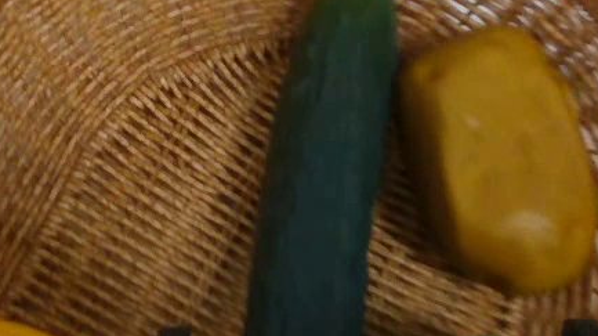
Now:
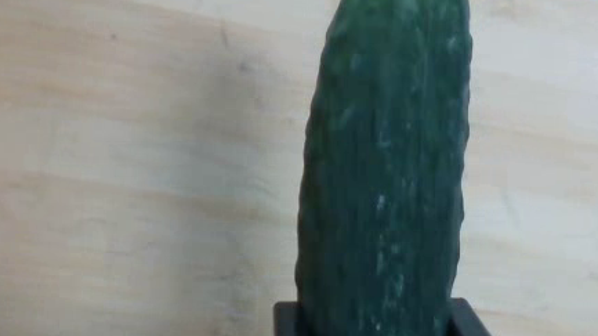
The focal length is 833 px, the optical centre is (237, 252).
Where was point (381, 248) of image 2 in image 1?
out of view
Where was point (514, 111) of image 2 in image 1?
out of view
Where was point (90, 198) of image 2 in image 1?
out of view
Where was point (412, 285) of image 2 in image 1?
out of view
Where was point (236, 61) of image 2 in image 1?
out of view
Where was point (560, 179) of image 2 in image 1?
out of view
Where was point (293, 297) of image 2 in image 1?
out of view
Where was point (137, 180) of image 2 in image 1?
out of view
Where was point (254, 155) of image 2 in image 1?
out of view
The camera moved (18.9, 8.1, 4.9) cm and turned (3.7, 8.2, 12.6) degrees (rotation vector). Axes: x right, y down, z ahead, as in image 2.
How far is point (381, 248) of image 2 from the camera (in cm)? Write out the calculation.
Same point in image 1: out of view, so can't triangulate
Depth by eye ≈ 16.6 cm
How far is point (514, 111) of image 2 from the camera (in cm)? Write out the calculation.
Same point in image 1: out of view, so can't triangulate
Depth by eye ≈ 32.2 cm
